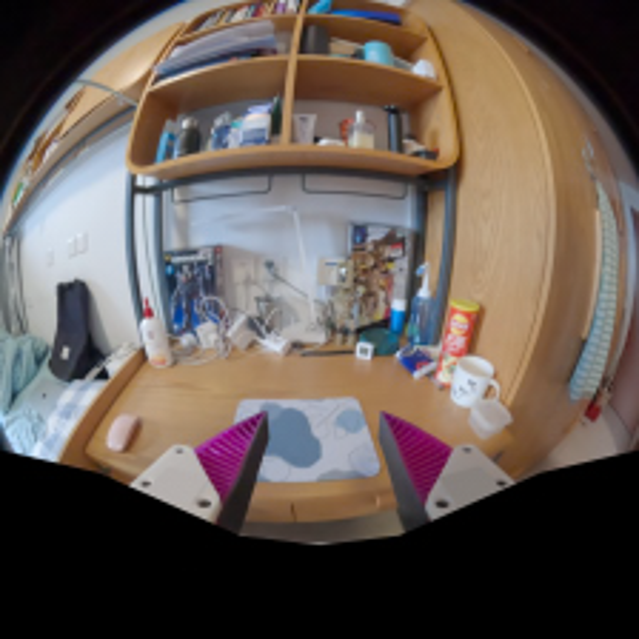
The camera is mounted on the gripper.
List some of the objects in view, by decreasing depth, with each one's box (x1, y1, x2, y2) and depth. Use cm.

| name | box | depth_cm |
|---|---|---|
| white desk lamp | [265, 205, 328, 342] | 81.6 |
| blue spray can | [391, 300, 408, 334] | 77.9 |
| clear blue pump bottle | [408, 262, 431, 345] | 70.9 |
| small white cube clock | [357, 342, 374, 359] | 70.7 |
| white bottle with red cap | [140, 300, 174, 368] | 59.0 |
| red chips can | [434, 300, 479, 388] | 48.9 |
| white mug | [451, 357, 499, 408] | 45.1 |
| grey patterned mat | [237, 397, 379, 482] | 42.3 |

